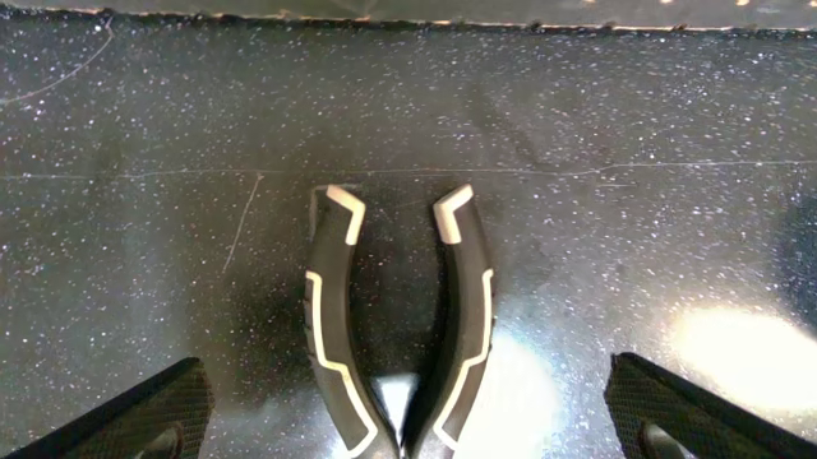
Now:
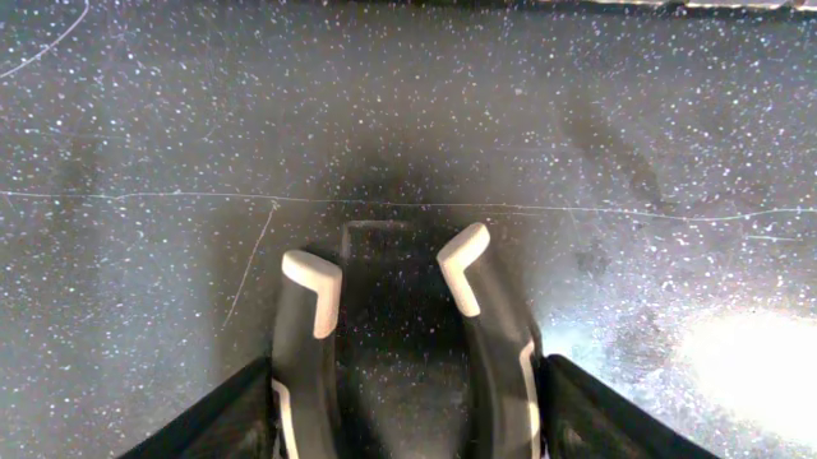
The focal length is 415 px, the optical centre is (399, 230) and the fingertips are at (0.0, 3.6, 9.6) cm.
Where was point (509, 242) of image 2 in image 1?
[433, 196]
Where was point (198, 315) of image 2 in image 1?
[204, 262]
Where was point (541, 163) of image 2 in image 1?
[452, 138]
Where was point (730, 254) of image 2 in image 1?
[589, 198]
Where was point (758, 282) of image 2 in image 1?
[609, 216]
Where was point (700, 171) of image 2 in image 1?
[563, 140]
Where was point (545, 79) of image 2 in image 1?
[450, 79]
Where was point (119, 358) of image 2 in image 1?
[144, 299]
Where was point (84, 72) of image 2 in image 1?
[110, 83]
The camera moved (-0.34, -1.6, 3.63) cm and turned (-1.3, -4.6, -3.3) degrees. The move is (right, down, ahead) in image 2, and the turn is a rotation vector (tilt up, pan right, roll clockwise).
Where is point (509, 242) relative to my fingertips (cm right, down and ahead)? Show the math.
In image 1: (433, 196)
Lens distortion: small
With the camera's turn undone = (433, 196) rotated by (1.3, 4.6, 3.3) degrees = (469, 189)
Parallax in y = 189 − 242 = -53 px
Pixels from centre = 189 − 230 = -41 px
Depth = (focal length × move down − pixels from centre × move ahead) ÷ parallax = (415 × (-1.6) − (-41) × 3.63) ÷ (-53) = (-664 − (-148.83)) ÷ (-53) = -515.17 ÷ (-53) = 9.7 cm
Right of the camera = (x − centre x) × depth ÷ focal length = (509 − 399) × 9.7 ÷ 415 = 2.6 cm
Down from the camera = (y − centre y) × depth ÷ focal length = (242 − 230) × 9.7 ÷ 415 = 0.3 cm
Offset = (right, down, depth) − fingertips = (2.6, 0.3, 9.7) − (0.0, 3.6, 9.6) = (2.6, -3.3, 0.1) cm
Between the fingers? no
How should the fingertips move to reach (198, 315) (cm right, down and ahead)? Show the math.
In image 1: (204, 262)
Lens distortion: small
With the camera's turn undone = (204, 262) rotated by (1.3, 4.6, 3.3) degrees = (242, 242)
Parallax in y = 242 − 315 = -73 px
Pixels from centre = 242 − 230 = 12 px
Depth = (focal length × move down − pixels from centre × move ahead) ÷ parallax = (415 × (-1.6) − 12 × 3.63) ÷ (-73) = (-664 − 43.56) ÷ (-73) = -707.56 ÷ (-73) = 9.7 cm
Right of the camera = (x − centre x) × depth ÷ focal length = (198 − 399) × 9.7 ÷ 415 = -4.7 cm
Down from the camera = (y − centre y) × depth ÷ focal length = (315 − 230) × 9.7 ÷ 415 = 2.0 cm
Offset = (right, down, depth) − fingertips = (-4.7, 2.0, 9.7) − (0.0, 3.6, 9.6) = (-4.7, -1.6, 0.1) cm
Between the fingers? maybe
